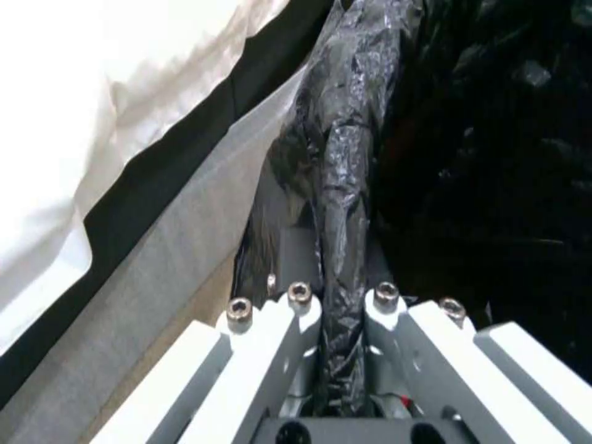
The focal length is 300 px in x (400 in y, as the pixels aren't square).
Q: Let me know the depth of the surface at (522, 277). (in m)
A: 0.212 m
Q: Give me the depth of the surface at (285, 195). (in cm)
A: 13.4 cm
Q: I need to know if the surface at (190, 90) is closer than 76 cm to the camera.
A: yes
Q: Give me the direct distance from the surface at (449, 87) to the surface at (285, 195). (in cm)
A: 10.9 cm
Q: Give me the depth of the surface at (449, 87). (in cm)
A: 16.8 cm
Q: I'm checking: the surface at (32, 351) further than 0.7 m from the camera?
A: no
